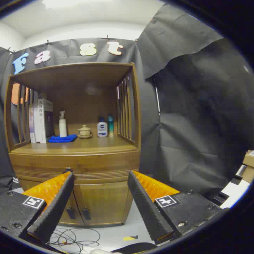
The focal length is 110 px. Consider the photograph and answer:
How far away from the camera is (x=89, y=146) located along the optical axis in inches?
18.43

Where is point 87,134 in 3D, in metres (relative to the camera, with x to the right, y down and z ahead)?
(-0.225, 0.051, 0.633)

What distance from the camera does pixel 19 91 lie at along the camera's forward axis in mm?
335

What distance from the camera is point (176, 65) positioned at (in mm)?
744

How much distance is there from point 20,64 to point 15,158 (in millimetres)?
1397

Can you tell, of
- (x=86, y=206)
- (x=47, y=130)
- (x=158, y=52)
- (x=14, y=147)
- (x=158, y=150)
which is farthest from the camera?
(x=158, y=150)

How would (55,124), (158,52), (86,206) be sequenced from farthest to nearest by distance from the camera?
(158,52)
(55,124)
(86,206)

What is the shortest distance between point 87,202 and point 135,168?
0.916 ft

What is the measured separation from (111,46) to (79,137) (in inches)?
49.26

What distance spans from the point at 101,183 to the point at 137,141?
232mm

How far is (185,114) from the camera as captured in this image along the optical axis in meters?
0.807

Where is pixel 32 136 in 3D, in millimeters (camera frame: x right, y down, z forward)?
(-496, 62, 452)

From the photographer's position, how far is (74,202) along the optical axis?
0.348 meters

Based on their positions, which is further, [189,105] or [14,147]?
[189,105]

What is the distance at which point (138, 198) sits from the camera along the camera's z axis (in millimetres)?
96

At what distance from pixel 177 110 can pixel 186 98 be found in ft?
0.514

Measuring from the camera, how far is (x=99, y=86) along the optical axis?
66.5 centimetres

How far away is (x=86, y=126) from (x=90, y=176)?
1.363 feet

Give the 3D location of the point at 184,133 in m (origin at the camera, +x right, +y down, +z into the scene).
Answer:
(0.459, 0.058, 0.817)

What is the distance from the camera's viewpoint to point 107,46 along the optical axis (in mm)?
1020

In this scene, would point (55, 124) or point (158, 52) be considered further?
point (158, 52)

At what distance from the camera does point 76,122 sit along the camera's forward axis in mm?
672

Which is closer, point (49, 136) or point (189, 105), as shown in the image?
point (49, 136)
